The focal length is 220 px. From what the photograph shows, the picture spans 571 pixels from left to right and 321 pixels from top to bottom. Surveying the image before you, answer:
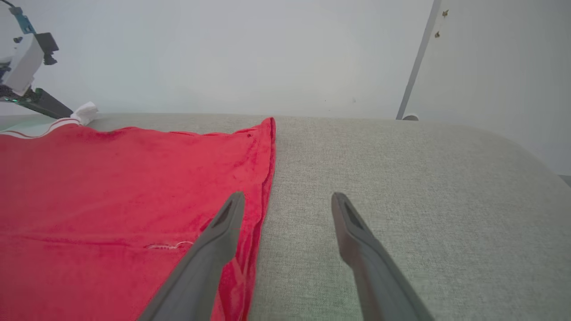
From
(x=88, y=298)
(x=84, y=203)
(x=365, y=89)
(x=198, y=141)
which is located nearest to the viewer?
(x=88, y=298)

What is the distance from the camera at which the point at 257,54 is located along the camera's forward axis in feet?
1.485

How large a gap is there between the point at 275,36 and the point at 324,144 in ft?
0.922

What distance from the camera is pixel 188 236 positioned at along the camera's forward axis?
16.7 cm

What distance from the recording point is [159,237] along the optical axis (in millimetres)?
167

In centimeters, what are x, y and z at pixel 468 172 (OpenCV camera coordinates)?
(20.1, 1.3, 23.3)

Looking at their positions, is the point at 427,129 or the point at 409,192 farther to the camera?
the point at 427,129

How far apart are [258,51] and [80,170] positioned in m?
0.362

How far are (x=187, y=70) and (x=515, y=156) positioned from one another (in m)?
0.586

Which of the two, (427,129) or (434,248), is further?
(427,129)

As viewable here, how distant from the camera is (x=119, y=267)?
0.497ft

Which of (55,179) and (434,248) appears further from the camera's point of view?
(55,179)

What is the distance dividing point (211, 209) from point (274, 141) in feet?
0.357

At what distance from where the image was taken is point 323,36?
421 millimetres

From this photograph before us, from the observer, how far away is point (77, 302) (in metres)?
0.134

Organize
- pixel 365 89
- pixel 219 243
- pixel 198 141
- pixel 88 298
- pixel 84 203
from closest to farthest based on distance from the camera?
1. pixel 219 243
2. pixel 88 298
3. pixel 84 203
4. pixel 198 141
5. pixel 365 89

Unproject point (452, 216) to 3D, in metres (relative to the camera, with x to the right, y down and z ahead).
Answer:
(0.146, 0.049, 0.186)

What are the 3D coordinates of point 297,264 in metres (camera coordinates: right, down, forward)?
(0.010, 0.074, 0.155)

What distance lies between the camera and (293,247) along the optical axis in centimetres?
16.4

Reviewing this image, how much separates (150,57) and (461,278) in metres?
0.610

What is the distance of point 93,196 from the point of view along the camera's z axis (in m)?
0.202

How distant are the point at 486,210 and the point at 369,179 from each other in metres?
0.105

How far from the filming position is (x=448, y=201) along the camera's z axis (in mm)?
200
